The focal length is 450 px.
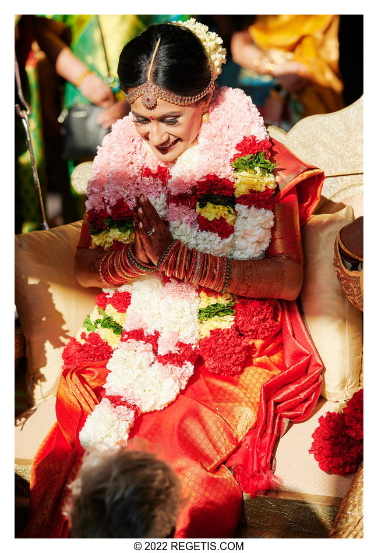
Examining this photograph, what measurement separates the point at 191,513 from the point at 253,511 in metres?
0.26

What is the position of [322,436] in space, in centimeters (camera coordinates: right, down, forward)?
(48, 58, 163)

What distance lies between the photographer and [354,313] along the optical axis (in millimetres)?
1892

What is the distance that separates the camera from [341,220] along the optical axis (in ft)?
6.32

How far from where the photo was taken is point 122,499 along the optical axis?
94 centimetres

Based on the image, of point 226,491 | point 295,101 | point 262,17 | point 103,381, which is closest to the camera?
point 226,491

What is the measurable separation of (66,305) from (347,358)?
1.26 metres

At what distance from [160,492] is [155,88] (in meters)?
1.26

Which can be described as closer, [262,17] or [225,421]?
[225,421]

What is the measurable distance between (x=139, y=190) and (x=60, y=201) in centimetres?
188

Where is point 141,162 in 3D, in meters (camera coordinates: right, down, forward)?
(-0.19, -0.46, 1.83)

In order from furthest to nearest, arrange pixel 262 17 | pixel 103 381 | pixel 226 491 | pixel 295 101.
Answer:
pixel 295 101
pixel 262 17
pixel 103 381
pixel 226 491

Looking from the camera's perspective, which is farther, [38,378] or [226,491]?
[38,378]

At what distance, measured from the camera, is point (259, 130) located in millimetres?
1756

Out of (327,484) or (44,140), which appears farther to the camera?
(44,140)

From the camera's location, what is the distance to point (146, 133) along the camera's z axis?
1.69 meters

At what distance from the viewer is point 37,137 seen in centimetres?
332

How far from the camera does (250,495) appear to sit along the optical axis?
1542 millimetres

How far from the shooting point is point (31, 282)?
2020mm

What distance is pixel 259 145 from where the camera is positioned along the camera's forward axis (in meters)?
1.74

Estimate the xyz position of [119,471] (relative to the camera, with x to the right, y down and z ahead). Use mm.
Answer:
(-149, 416, 966)

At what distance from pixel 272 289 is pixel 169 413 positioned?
0.60m

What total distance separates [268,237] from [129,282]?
0.58 m
